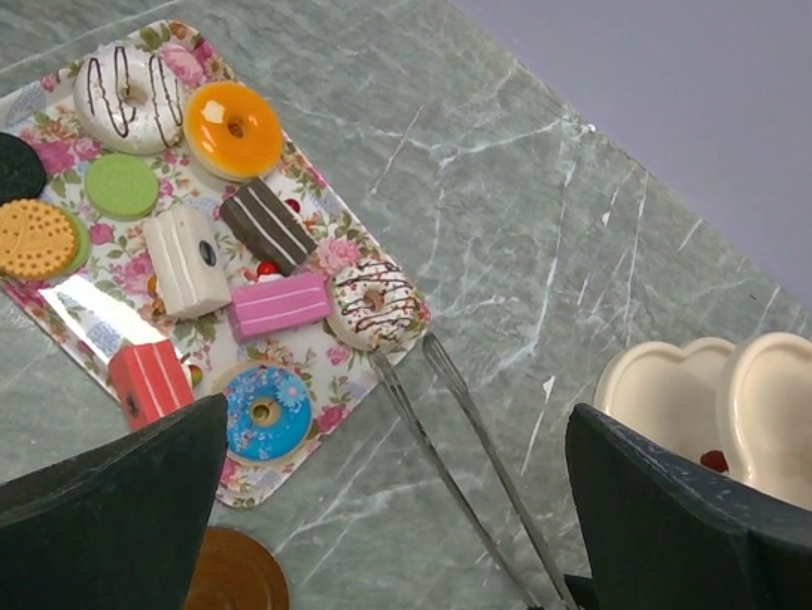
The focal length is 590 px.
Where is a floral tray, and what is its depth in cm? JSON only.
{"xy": [97, 309], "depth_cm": 37.3}
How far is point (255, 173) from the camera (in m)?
0.410
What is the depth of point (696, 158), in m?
0.615
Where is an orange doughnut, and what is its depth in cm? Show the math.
Location: (233, 129)
Edge pixels: (215, 83), (250, 178)
Size in pixels = sqrt((250 - 215)^2 + (178 - 83)^2) = 101 px
Actual size: about 6.7 cm
Depth = focal length * actual size / size in pixels = 590 * 6.7 / 101 = 39.1 cm
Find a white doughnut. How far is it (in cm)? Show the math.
Location: (127, 96)
Edge pixels: (120, 149), (140, 50)
Size in pixels = sqrt((140 - 120)^2 + (149 - 50)^2) = 101 px
Actual size: about 6.7 cm
Depth = focal length * actual size / size in pixels = 590 * 6.7 / 101 = 39.1 cm
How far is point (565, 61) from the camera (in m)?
0.574
